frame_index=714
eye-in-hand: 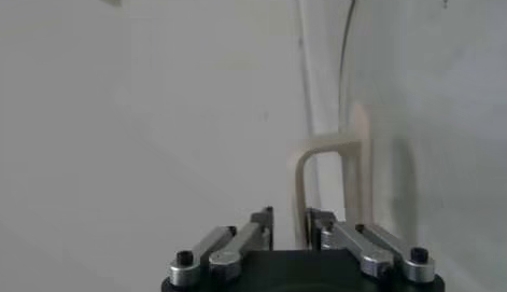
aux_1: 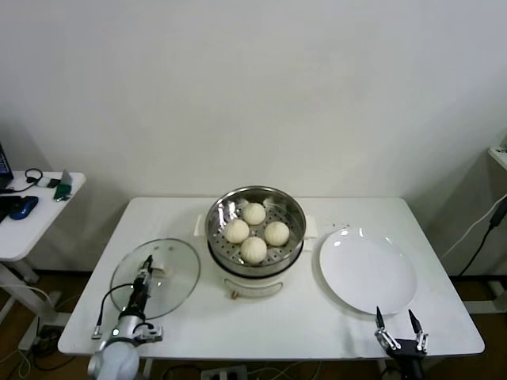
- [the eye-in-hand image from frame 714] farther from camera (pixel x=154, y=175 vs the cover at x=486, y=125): pixel x=154, y=175
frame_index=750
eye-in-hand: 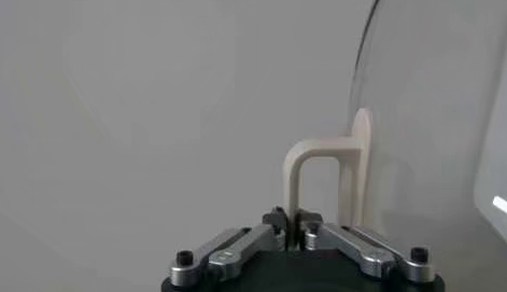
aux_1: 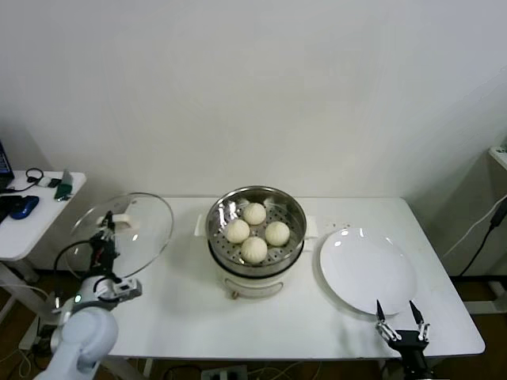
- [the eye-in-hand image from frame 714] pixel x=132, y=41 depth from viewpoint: 21.5 inches
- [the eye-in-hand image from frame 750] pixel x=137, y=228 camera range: 26.9 inches
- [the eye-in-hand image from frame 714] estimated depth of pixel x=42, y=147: 22.5 inches
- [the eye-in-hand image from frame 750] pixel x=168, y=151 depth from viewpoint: 24.2 inches
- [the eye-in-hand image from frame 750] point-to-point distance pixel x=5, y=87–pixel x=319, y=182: 22.0 inches
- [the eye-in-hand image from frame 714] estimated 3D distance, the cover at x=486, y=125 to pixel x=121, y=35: 20.7 inches
